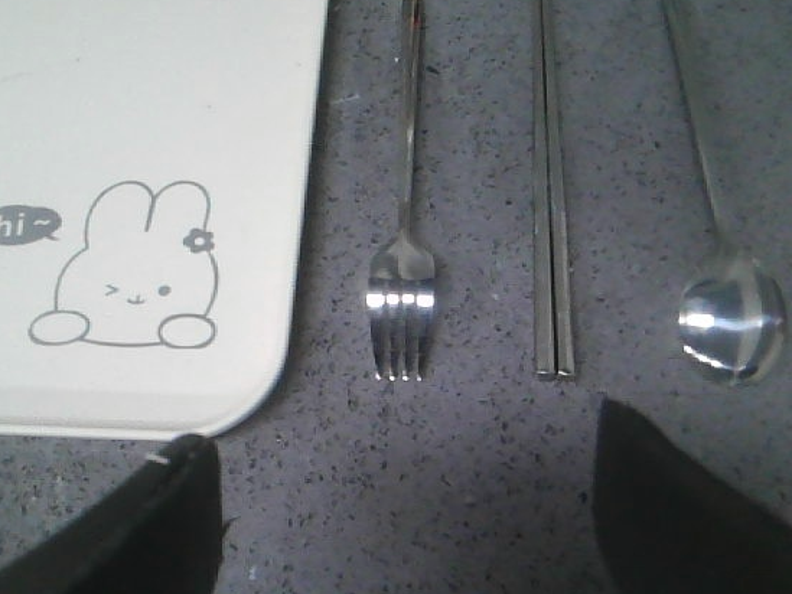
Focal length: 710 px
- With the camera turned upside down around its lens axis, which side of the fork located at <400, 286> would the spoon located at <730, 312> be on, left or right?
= left
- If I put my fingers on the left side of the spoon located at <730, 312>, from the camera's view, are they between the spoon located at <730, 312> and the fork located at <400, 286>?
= yes
